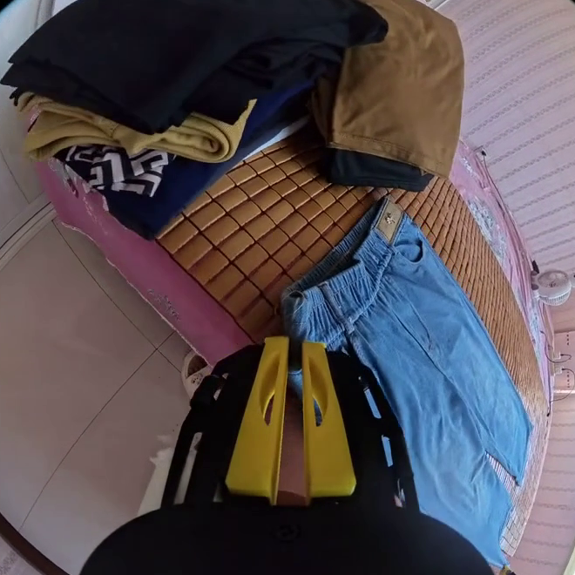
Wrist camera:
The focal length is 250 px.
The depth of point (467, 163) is 109.3cm.
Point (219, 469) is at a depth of 5.5cm.
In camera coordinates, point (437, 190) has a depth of 65.2cm.
